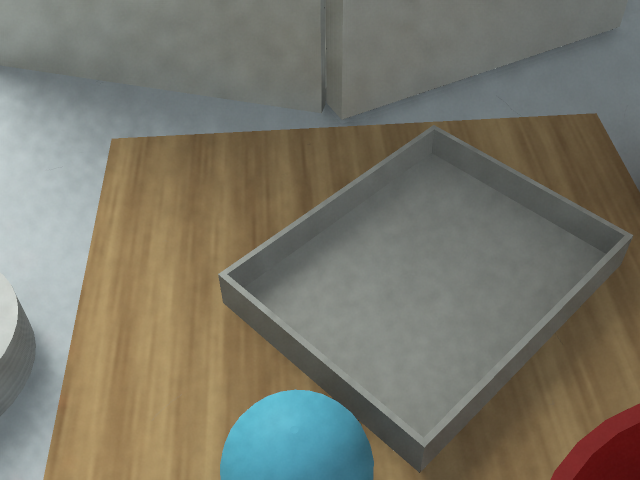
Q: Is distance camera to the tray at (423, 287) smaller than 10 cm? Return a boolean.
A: False
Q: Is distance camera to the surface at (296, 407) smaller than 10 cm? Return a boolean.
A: False
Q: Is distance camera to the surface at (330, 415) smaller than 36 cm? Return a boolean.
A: True
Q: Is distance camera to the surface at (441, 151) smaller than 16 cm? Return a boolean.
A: False
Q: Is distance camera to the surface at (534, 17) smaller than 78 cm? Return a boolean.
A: True
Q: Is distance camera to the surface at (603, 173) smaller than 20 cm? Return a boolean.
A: False
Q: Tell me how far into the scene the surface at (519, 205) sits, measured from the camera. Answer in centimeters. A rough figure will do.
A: 28 cm
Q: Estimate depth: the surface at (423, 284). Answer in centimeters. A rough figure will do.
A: 25 cm
